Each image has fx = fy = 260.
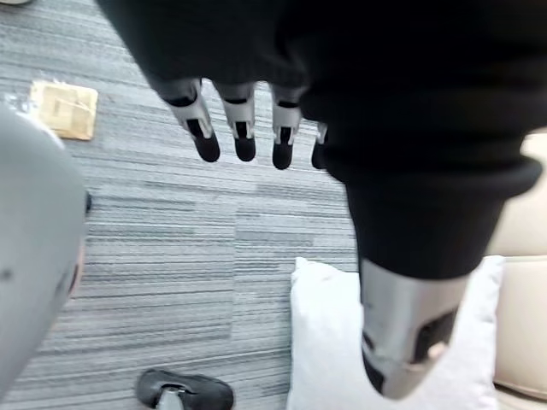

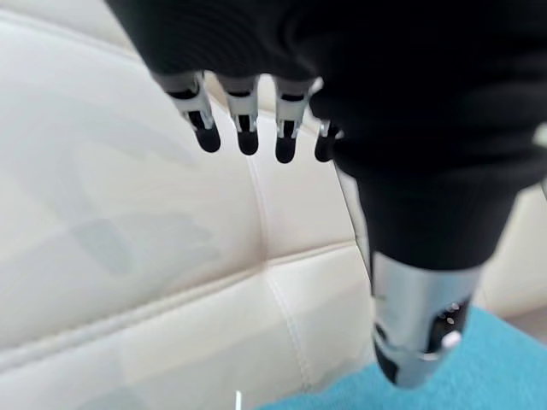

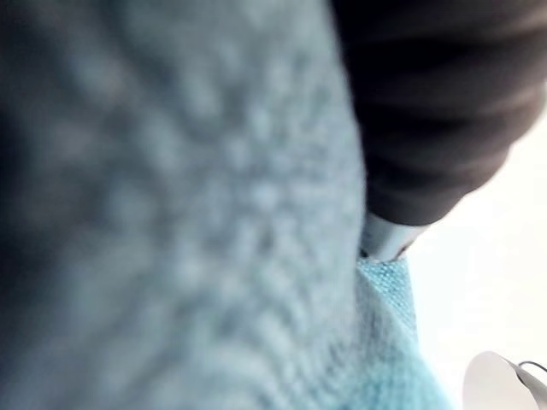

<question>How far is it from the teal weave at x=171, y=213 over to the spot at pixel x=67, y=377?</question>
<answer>22 mm.</answer>
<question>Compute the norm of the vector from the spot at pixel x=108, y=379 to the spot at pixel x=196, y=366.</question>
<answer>23 mm.</answer>
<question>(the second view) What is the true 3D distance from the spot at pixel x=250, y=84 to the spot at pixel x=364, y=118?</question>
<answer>94 mm.</answer>
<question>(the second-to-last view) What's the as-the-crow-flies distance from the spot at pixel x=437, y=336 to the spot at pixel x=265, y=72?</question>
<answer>85 mm.</answer>
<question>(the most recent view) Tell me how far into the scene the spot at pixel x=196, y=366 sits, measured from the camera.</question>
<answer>50 mm.</answer>
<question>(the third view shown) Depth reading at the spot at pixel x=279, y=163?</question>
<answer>71 mm.</answer>
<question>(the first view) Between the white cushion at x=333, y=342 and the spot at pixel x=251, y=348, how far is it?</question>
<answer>186 mm.</answer>
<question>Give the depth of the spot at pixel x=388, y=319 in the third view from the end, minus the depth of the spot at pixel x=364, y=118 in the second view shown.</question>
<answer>22 mm.</answer>
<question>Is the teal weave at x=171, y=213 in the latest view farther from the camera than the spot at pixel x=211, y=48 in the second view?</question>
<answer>No.</answer>
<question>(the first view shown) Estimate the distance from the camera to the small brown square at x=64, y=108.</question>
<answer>482 mm.</answer>
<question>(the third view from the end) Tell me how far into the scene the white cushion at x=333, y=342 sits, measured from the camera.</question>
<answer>433 mm.</answer>
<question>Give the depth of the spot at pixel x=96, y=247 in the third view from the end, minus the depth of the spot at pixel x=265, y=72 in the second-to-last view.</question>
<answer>393 mm.</answer>
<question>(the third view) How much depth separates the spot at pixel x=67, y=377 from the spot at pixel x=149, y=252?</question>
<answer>45 mm.</answer>
